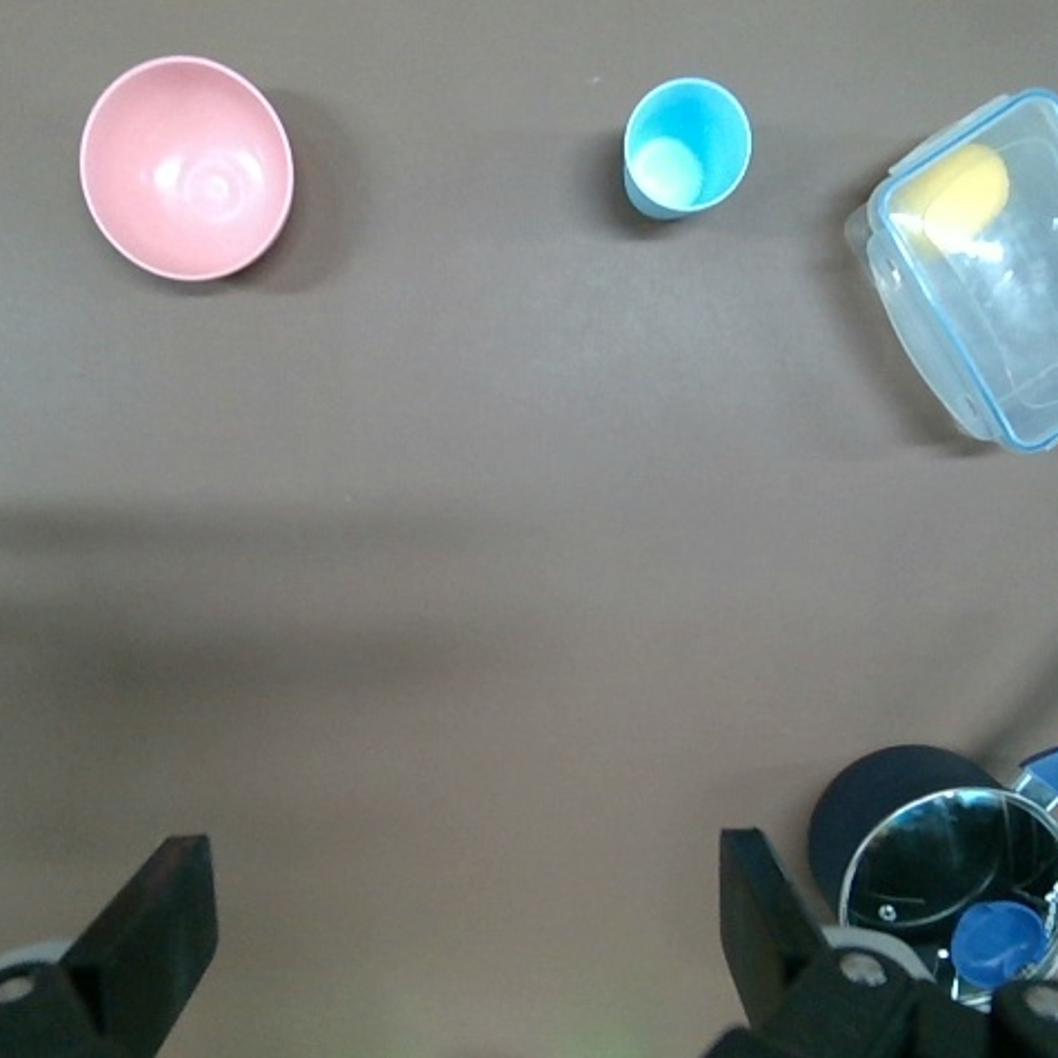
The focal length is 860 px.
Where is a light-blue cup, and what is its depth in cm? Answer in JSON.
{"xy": [687, 134], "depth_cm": 57.3}
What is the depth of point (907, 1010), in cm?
9.7
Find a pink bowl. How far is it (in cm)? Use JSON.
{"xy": [183, 158], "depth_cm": 57.7}
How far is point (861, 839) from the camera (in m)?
0.596
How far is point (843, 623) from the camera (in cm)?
64.4
